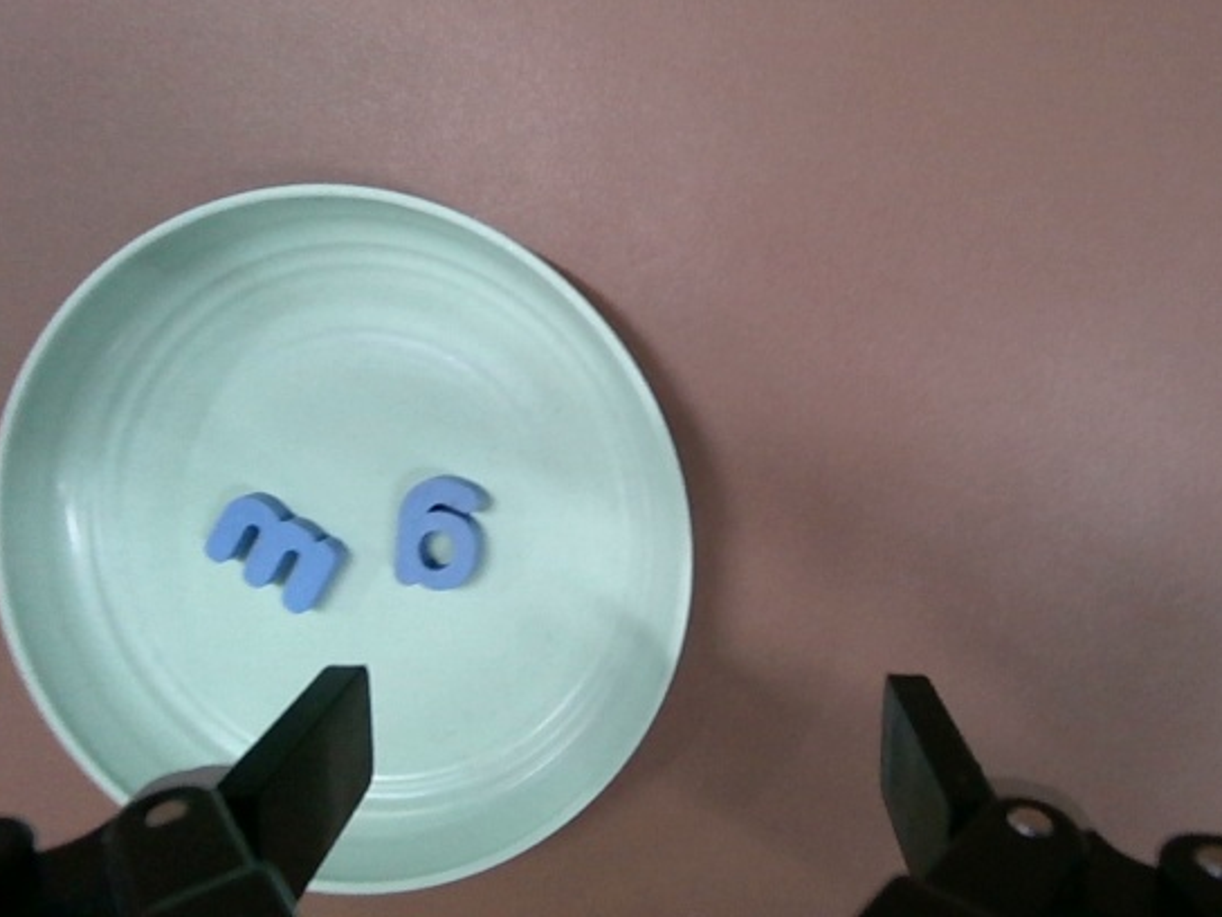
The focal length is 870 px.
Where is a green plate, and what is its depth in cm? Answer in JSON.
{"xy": [520, 333], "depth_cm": 25.1}
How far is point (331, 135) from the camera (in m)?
0.256
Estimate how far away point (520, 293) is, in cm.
24.4
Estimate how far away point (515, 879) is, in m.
0.273
